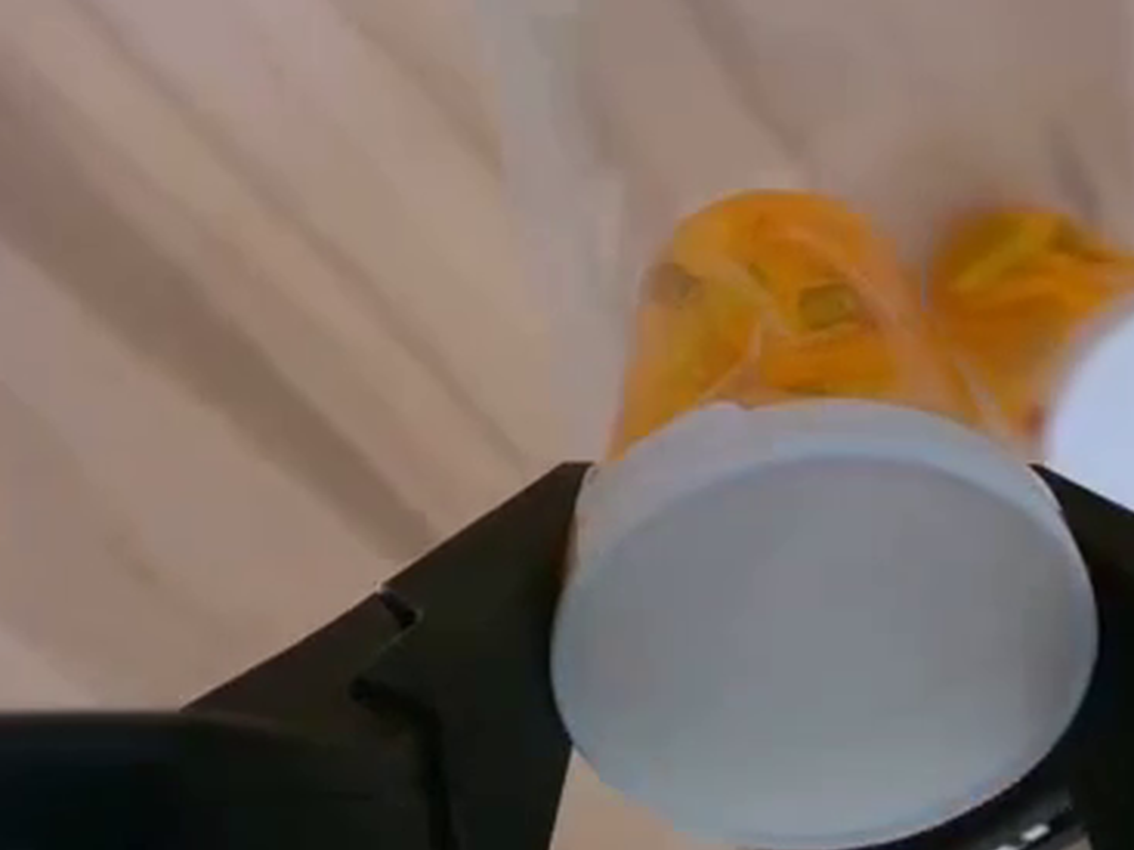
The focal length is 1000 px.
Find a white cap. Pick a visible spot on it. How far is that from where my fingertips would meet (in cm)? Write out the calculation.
Where the fingertips would meet: pixel (814, 498), depth ≈ 10.9 cm
White cap: pixel (823, 638), depth ≈ 7.7 cm
Ahead = object depth − fingertip depth = 7.7 − 10.9 = -3.2 cm
Right of the fingertips ≈ -0.2 cm
Down from the fingertips ≈ 0.5 cm
Distance = √(ahead² + right² + down²) = √((-3.2)² + (-0.2)² + 0.5²) = 3.2 cm
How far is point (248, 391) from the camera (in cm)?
21.7
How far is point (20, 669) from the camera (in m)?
0.235
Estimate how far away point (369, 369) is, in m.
0.219
